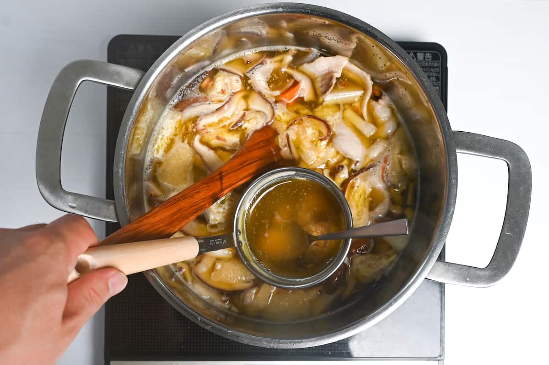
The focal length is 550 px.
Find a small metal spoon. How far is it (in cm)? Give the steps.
Location: (365, 231)
Opposite edges: (307, 238), (406, 225)
Size in pixels = √((406 − 307)² + (238 − 225)²) = 100 px
Actual size ≈ 6.9 cm
Distance = focal length × actual size / size in pixels = 550 × 6.9 / 100 = 38.0 cm
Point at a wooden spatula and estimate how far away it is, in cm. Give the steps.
Location: (203, 192)
Opposite edges: (99, 243), (275, 142)
Size in pixels = √((275 − 99)² + (243 − 142)²) = 203 px
Actual size ≈ 14.6 cm
Distance = focal length × actual size / size in pixels = 550 × 14.6 / 203 = 39.6 cm
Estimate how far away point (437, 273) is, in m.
0.377
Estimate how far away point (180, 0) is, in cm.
46.7
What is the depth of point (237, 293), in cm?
43.1
